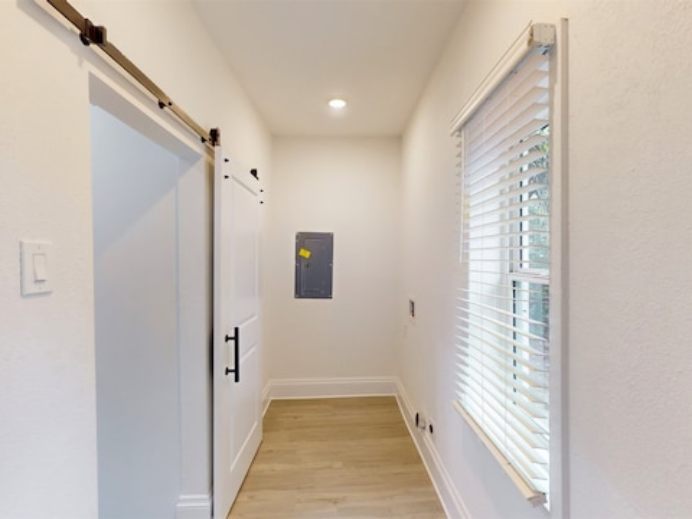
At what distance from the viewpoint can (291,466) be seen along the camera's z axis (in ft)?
8.37

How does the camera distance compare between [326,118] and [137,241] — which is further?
[326,118]

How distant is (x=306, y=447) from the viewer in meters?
2.79

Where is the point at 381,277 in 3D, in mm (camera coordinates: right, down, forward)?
(366, 182, 3758)

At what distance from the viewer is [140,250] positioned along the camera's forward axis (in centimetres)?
195

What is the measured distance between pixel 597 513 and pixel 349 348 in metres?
3.02

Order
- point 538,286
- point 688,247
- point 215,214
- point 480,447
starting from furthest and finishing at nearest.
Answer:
point 215,214
point 480,447
point 538,286
point 688,247

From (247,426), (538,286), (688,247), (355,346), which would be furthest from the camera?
(355,346)

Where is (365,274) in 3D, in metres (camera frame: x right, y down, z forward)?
(0.21, 0.15, 3.76)

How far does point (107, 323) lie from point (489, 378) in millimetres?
1842

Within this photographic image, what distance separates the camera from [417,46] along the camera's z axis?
81.2 inches

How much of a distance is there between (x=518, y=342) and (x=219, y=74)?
208cm

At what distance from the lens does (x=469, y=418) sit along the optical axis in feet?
5.15

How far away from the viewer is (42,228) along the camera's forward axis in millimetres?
909

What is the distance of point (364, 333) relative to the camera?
378 cm

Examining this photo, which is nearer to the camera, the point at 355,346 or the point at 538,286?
the point at 538,286

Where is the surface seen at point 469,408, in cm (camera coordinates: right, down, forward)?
(54, 65, 162)

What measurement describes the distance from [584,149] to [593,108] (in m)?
0.09

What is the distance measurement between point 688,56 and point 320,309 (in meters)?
3.38

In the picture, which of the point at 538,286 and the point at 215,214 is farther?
the point at 215,214

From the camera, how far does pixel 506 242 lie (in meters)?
1.35

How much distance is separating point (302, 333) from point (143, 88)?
2.78m

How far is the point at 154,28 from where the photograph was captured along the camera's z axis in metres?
1.44
